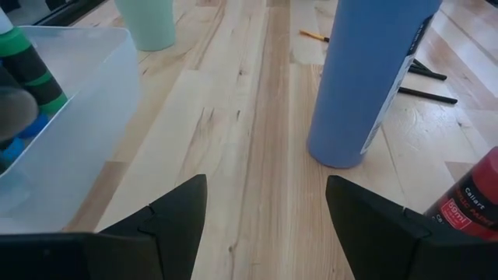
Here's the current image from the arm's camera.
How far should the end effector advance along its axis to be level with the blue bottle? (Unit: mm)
44 millimetres
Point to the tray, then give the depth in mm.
x=78, y=132, 169 millimetres
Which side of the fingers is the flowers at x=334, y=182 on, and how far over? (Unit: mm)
Not in view
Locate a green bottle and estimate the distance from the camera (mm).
x=27, y=66, 220 millimetres
